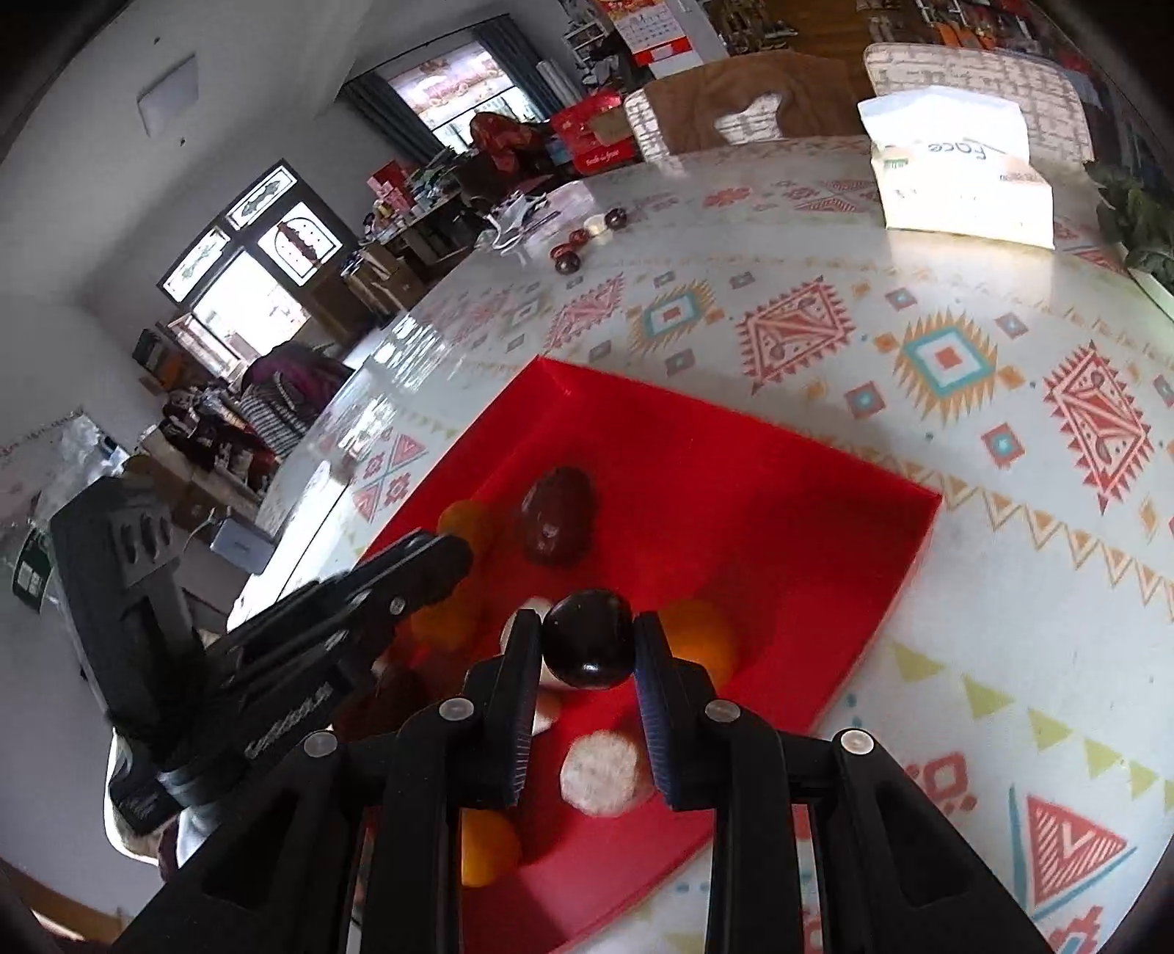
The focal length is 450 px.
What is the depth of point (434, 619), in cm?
20.0
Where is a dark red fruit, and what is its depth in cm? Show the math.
Location: (558, 514)
Endpoints: (558, 467), (558, 566)
Size in the image = 566 - 467 = 99 px
True size ≈ 4.7 cm
Depth = focal length · true size / size in the image = 450 · 4.7 / 99 = 21.4 cm
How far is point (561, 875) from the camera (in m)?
0.127
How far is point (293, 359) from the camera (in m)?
1.062
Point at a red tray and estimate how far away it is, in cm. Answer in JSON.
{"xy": [866, 484], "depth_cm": 12.9}
